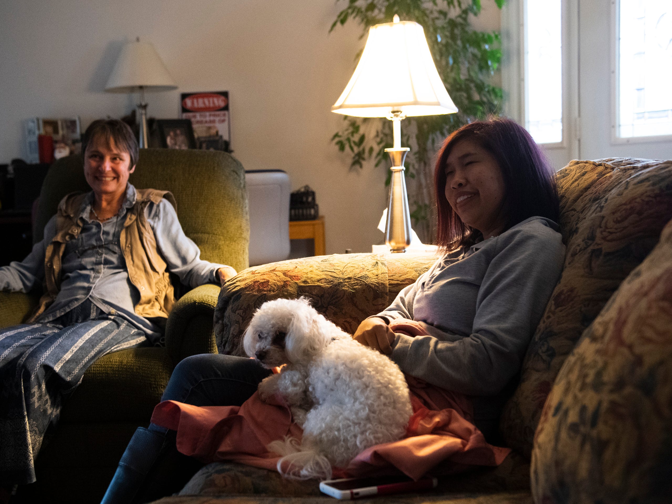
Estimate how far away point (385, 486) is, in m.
0.863
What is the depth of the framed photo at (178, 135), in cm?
356.6
